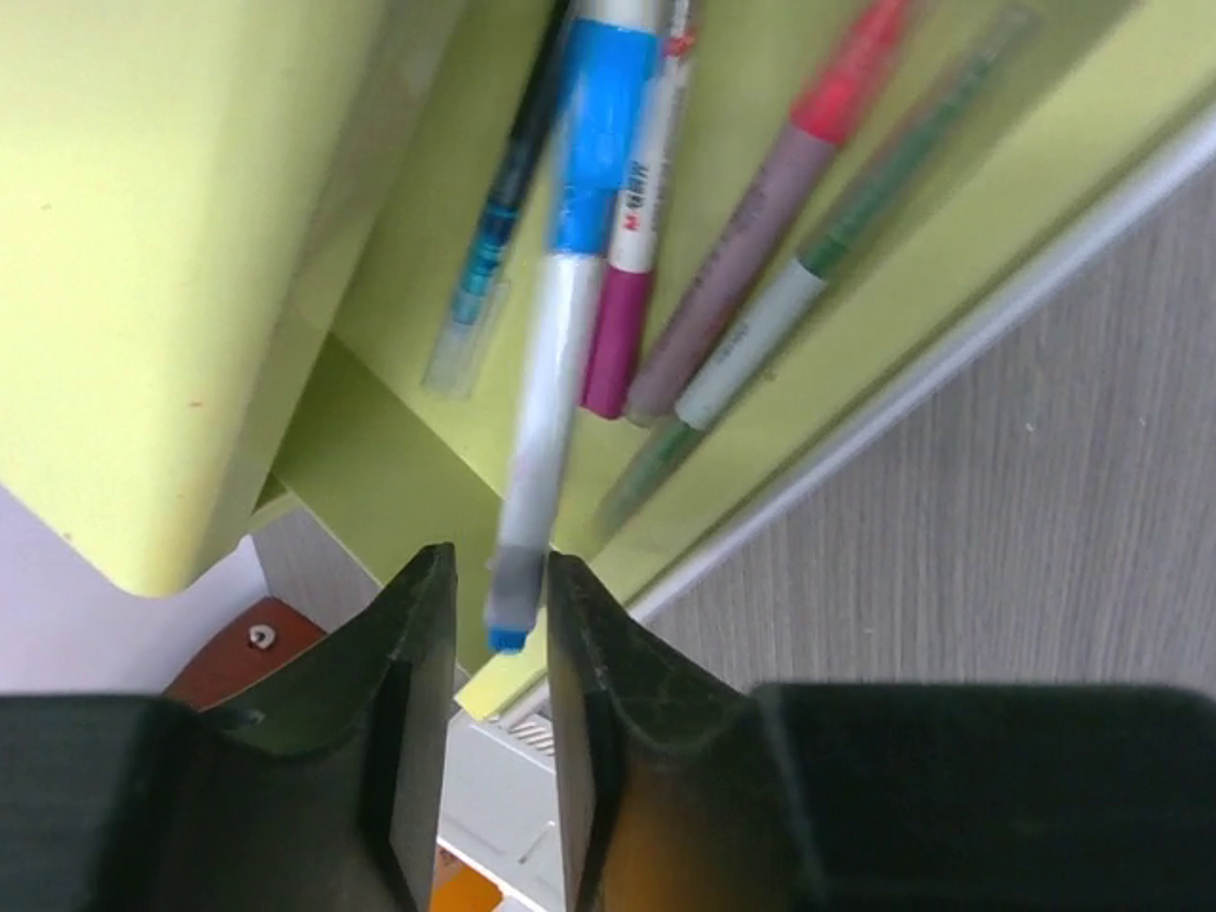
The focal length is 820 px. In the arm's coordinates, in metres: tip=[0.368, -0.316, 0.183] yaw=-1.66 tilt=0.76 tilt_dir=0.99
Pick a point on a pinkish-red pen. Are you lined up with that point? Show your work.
Pinkish-red pen: pixel (637, 227)
Where the gripper would land if lowered vertically: (506, 549)
Error right in the image ≈ -0.017 m, after correcting for the viewing angle (in raw pixels, the point is right of the landing spot)
Error up in the image ≈ 0.044 m
Image right, in the arm's axes = (cos(yaw), sin(yaw)) = (cos(-1.66), sin(-1.66)) = (-0.089, -0.996)
Image up, in the arm's axes = (-sin(yaw), cos(yaw)) = (0.996, -0.089)
Move = error right · image right + error up · image up = -0.017 · (-0.089, -0.996) + 0.044 · (0.996, -0.089) = (0.045, 0.013) m
Target = tip + move = (0.368, -0.316) + (0.045, 0.013) = (0.413, -0.303) m
Length of the move = √(0.045² + 0.013²) = 0.047 m
Lined up (within 0.02 m)? 0.047 ≥ 0.02, so no
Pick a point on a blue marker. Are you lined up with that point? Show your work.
Blue marker: pixel (462, 331)
Where the gripper would land if lowered vertically: (506, 549)
Error right in the image ≈ -0.071 m
Error up in the image ≈ 0.004 m
Image right, in the arm's axes = (cos(yaw), sin(yaw)) = (cos(-1.66), sin(-1.66)) = (-0.089, -0.996)
Image up, in the arm's axes = (-sin(yaw), cos(yaw)) = (0.996, -0.089)
Move = error right · image right + error up · image up = -0.071 · (-0.089, -0.996) + 0.004 · (0.996, -0.089) = (0.010, 0.070) m
Target = tip + move = (0.368, -0.316) + (0.010, 0.070) = (0.378, -0.246) m
Length of the move = √(0.010² + 0.070²) = 0.071 m
Lined up (within 0.02 m)? 0.071 ≥ 0.02, so no
